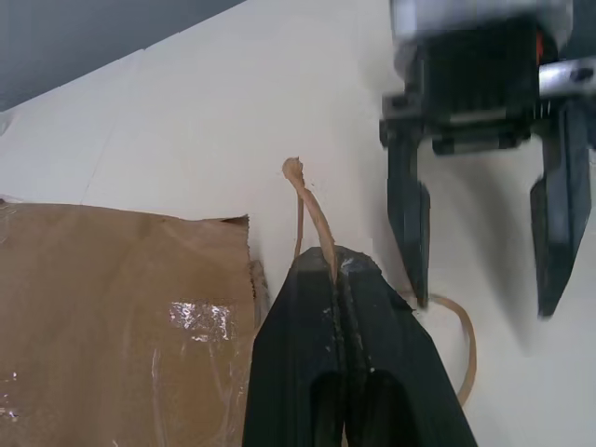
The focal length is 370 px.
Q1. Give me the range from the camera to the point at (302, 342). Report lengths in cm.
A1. 6.0 cm

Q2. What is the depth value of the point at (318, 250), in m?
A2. 0.088 m

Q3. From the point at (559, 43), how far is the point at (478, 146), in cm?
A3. 4.1 cm

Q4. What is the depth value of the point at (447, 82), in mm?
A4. 119 mm

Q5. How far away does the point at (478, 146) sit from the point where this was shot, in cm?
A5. 14.4 cm

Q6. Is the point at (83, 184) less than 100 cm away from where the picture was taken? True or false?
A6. true

